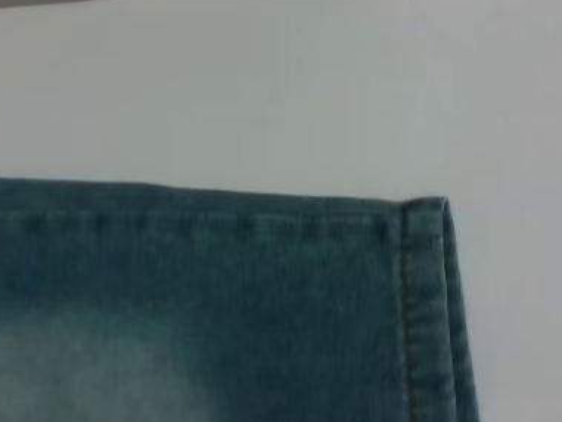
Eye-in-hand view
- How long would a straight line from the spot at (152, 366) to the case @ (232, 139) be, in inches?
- I don't see any case in this image.
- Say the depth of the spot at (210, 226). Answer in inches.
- about 14.8 inches
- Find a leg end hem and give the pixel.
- (424, 357)
